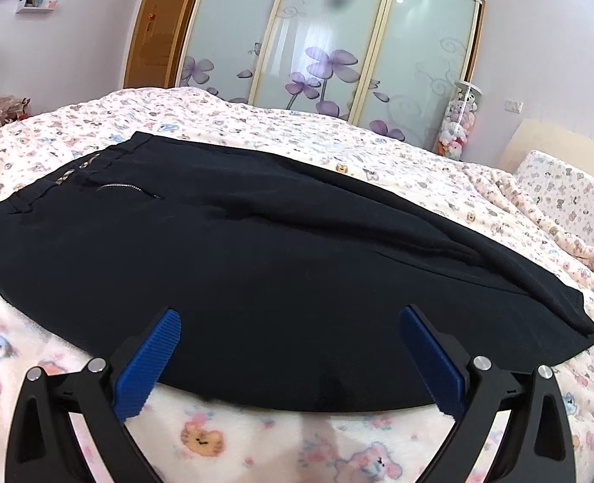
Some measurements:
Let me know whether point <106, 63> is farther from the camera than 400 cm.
No.
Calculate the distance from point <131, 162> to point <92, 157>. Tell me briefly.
That's roughly 8.7 cm.
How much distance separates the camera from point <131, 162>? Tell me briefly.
I'd estimate 28.8 cm.
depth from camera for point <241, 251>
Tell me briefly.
It's 20.3 cm away.
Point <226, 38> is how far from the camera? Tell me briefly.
Its depth is about 164.7 cm.
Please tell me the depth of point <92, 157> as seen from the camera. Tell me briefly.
It's roughly 29.1 cm from the lens.
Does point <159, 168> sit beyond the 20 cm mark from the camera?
Yes.
